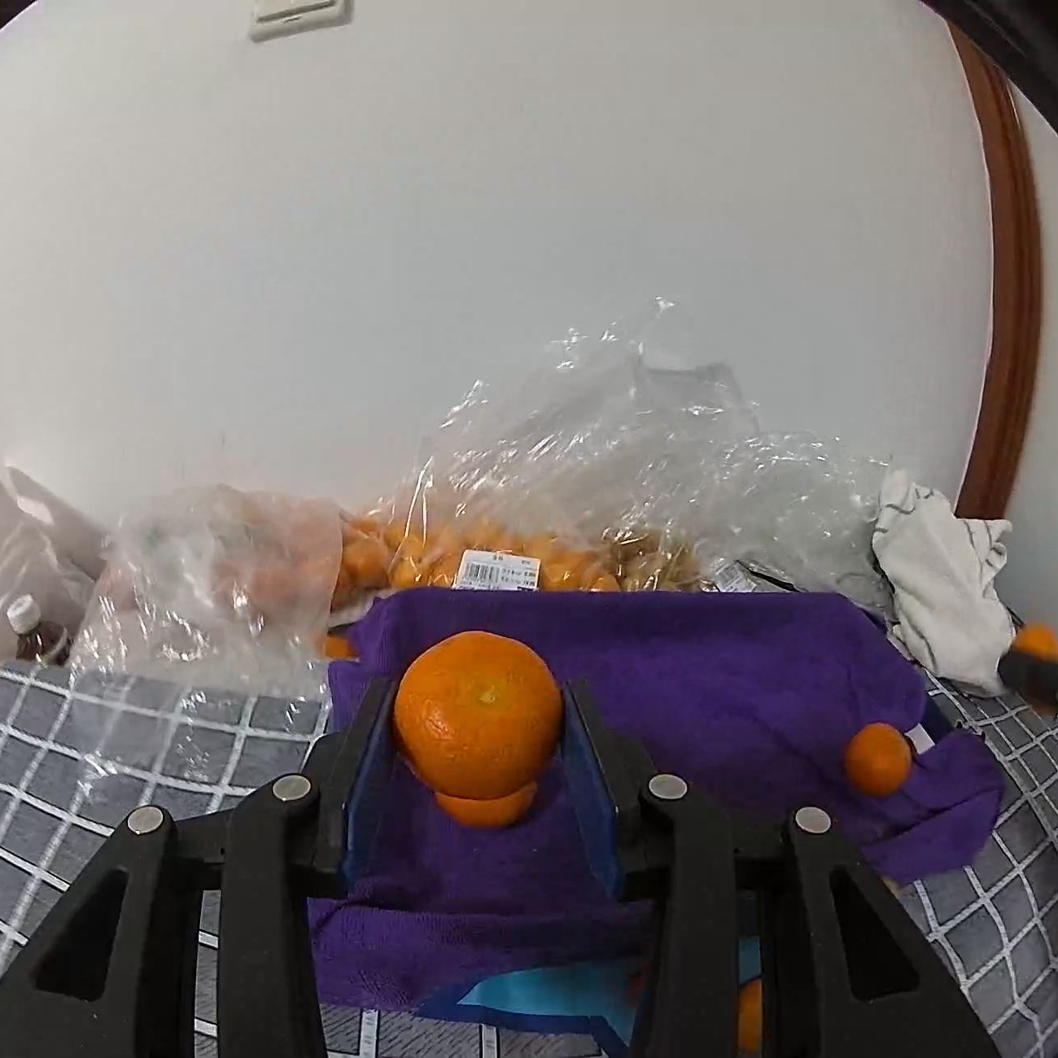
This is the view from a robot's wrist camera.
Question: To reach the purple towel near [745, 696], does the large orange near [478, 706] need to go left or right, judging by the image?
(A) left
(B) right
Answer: B

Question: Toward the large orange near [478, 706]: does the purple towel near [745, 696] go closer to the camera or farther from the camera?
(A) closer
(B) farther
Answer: A

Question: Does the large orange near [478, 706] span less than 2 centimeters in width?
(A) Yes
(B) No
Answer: B

